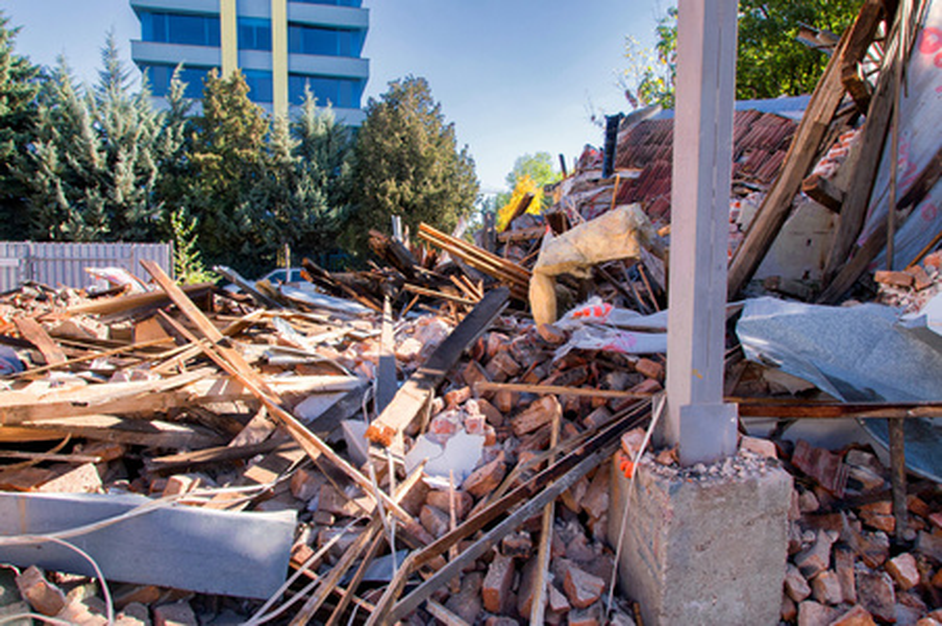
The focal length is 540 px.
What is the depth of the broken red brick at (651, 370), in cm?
321.9
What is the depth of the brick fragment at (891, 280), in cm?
326.2
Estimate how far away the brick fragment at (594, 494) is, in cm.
280.7
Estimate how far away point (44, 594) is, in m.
2.36
